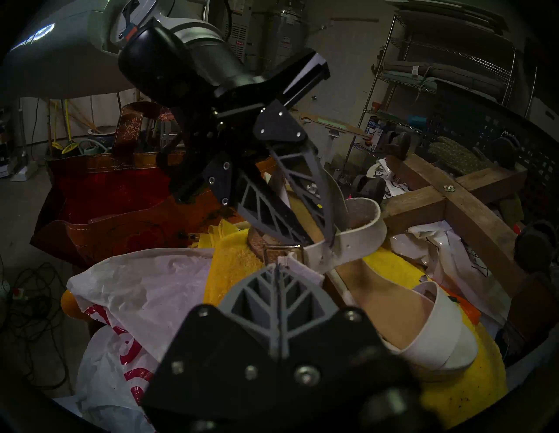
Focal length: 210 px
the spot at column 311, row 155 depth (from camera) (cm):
12.6
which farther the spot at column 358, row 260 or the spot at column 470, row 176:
spot at column 470, row 176
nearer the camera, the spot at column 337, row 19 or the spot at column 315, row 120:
spot at column 315, row 120
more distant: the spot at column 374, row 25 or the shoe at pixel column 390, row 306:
spot at column 374, row 25
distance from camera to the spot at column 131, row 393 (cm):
11.0
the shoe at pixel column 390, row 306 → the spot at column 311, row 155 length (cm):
14.6
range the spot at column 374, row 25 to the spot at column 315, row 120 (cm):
167.3
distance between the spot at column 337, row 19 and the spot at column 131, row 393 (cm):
376.9
